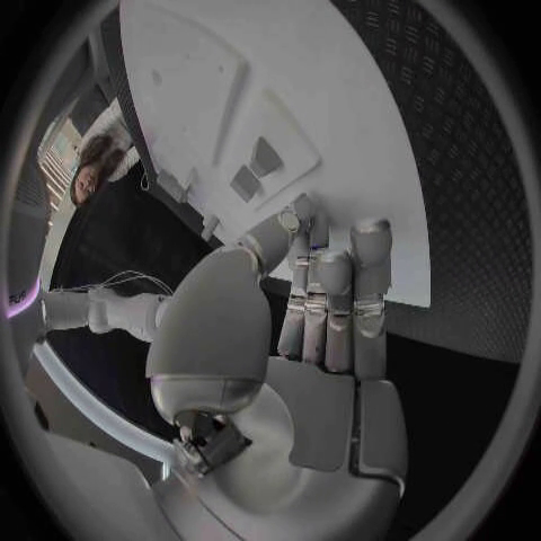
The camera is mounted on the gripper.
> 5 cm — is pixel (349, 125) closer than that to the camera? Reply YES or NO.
NO
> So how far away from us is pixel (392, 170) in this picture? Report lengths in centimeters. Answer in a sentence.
Pixel (392, 170) lies at roughly 6 cm from the camera.
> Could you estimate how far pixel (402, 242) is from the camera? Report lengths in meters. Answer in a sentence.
The z-distance from the camera to pixel (402, 242) is 0.09 m.
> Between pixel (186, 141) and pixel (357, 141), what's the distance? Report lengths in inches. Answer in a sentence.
The distance separating pixel (186, 141) and pixel (357, 141) is roughly 7 in.
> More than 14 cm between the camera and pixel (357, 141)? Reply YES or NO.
NO
